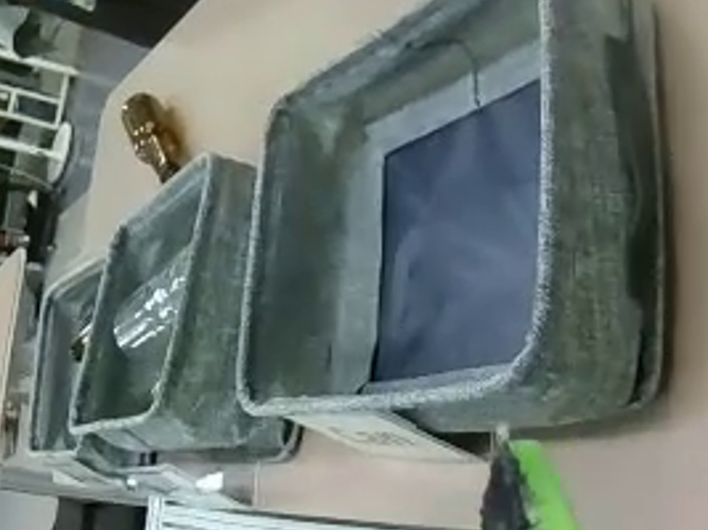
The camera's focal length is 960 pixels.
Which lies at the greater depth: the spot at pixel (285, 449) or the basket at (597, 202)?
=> spot at pixel (285, 449)
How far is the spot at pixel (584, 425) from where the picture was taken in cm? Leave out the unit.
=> 47.4
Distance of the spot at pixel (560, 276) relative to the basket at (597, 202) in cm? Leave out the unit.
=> 4.9
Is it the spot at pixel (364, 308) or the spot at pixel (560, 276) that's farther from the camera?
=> spot at pixel (364, 308)
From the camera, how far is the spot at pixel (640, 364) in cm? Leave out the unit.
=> 43.6
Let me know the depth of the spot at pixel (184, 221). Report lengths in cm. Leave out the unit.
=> 89.9
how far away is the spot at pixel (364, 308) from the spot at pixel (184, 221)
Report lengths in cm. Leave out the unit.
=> 30.6
